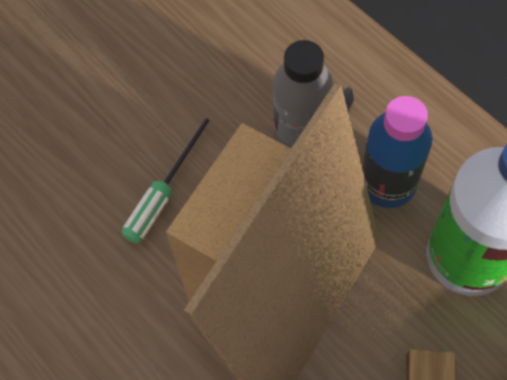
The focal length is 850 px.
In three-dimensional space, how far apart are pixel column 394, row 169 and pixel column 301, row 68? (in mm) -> 104 mm
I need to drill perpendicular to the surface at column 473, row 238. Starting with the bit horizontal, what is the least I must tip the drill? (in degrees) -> 0 deg
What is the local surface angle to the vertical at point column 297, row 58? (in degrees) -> 90 deg
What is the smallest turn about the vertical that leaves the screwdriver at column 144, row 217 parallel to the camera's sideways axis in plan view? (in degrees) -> 61 deg
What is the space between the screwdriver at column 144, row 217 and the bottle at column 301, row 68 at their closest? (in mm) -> 56 mm
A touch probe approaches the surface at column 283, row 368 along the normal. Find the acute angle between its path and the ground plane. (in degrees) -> 14 deg
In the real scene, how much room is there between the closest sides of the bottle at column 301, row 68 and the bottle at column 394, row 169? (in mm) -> 41 mm
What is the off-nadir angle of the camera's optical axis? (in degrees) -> 25 deg
